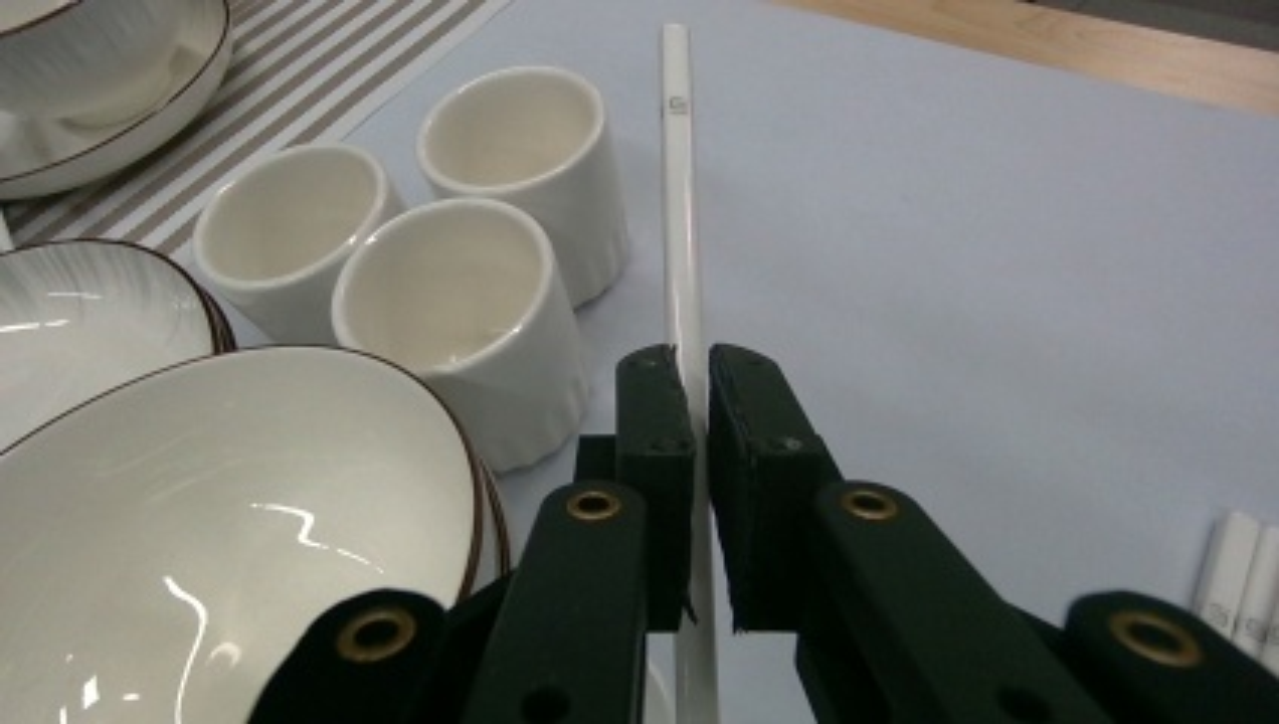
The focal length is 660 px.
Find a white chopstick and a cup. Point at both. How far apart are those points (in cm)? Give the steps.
White chopstick: at (695, 641), depth ≈ 8.7 cm
Cup: at (514, 140), depth ≈ 24.6 cm
Difference across the image ≈ 13.2 cm
Depth difference = 24.6 - 8.7 = 15.9 cm
Total distance = √(difference across the image² + depth difference²) = √(13.2² + 15.9²) = 20.7 cm
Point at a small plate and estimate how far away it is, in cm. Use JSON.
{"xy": [113, 146], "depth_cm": 30.3}
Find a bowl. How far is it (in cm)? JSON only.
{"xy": [85, 52], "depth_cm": 29.9}
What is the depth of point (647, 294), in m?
0.257
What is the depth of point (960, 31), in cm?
35.0
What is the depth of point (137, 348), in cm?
25.1
